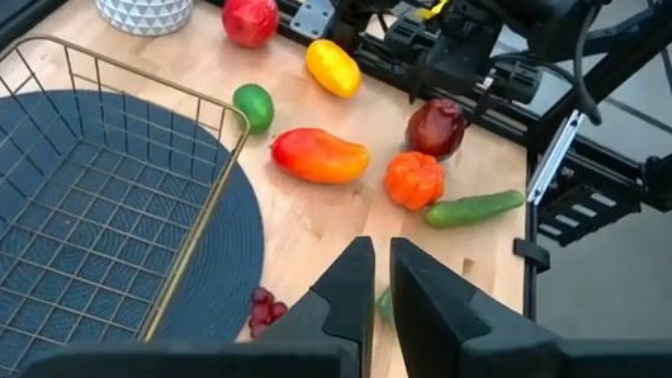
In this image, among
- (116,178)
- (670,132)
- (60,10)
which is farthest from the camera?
(670,132)

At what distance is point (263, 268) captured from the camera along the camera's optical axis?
17.98 inches

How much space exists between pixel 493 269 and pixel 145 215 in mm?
436

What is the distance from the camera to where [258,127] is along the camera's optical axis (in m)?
0.521

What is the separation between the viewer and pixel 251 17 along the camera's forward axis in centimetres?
55.9

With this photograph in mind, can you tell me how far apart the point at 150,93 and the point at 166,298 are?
1.058 feet

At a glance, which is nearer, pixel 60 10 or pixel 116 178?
pixel 116 178

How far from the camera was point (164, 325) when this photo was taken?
0.399 m

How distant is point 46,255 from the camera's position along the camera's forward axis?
39.8 cm

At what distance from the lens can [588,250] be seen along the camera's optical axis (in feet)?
5.639

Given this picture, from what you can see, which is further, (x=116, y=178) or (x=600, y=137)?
(x=600, y=137)

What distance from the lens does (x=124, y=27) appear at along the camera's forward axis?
55.2 centimetres

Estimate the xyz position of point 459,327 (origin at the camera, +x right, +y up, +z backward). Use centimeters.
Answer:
(1.8, -2.0, -6.0)

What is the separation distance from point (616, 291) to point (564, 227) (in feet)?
3.798

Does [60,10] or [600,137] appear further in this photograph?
[600,137]

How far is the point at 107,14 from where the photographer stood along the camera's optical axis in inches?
21.46

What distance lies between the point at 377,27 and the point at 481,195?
1.126 ft

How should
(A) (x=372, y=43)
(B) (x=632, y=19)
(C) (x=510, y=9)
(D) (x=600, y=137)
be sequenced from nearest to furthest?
(C) (x=510, y=9)
(B) (x=632, y=19)
(A) (x=372, y=43)
(D) (x=600, y=137)

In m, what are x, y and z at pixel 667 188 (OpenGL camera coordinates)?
(0.558, 0.001, -0.673)

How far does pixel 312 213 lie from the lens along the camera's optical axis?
509mm

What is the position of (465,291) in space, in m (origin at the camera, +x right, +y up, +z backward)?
(0.023, -0.018, -0.072)

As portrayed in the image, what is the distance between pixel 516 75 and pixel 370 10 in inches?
10.05

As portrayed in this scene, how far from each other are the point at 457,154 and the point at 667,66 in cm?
310.0
